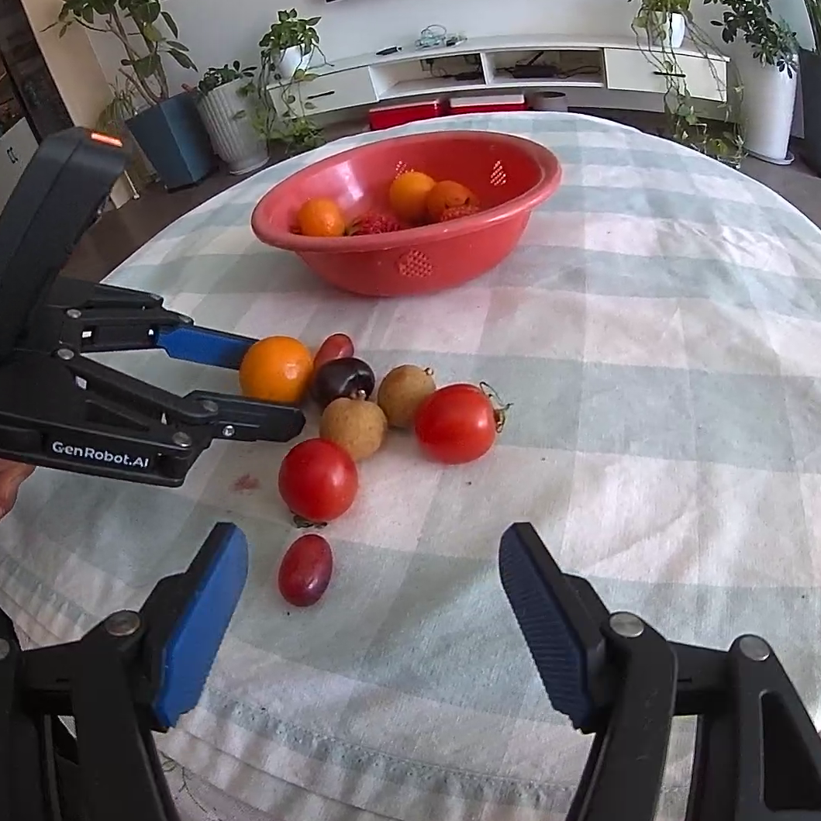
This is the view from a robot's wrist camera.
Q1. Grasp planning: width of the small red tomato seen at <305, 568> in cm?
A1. 1.8 cm.

